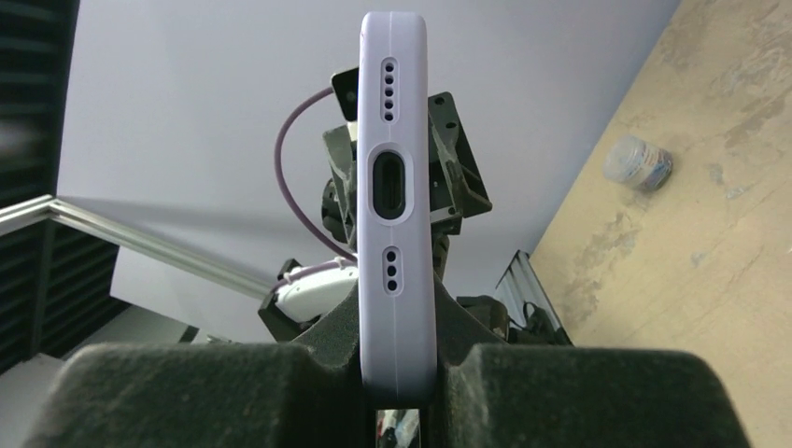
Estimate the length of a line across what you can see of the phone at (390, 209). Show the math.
True size ≈ 1.4 cm
Endpoints: (357, 211), (428, 208)
Size in pixels = √((428 − 357)² + (211 − 208)²) = 71 px
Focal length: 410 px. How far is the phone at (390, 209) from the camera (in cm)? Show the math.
Distance = focal length × true size / size in pixels = 410 × 1.4 / 71 = 8.1 cm
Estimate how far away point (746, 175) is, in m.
0.37
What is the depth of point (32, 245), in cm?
247.6
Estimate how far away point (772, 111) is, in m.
0.37
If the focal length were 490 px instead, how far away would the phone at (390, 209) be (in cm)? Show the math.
Distance = focal length × true size / size in pixels = 490 × 1.4 / 71 = 9.7 cm
